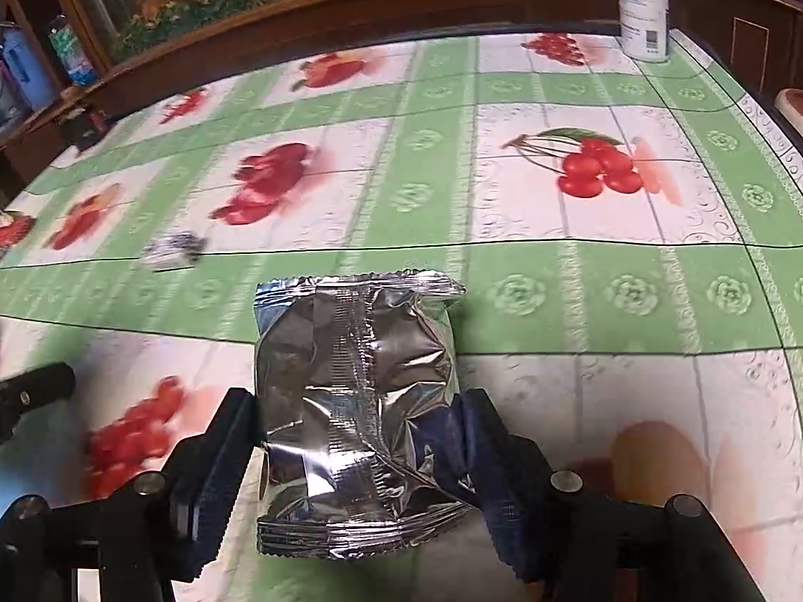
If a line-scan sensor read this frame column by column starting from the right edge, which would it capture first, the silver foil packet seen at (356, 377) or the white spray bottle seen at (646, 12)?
the white spray bottle

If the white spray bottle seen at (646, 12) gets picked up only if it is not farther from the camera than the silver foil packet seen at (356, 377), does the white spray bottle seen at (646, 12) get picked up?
no

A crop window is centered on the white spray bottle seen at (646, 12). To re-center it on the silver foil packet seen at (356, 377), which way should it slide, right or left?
left

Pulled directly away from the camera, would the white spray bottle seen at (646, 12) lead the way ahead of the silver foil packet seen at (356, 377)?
yes

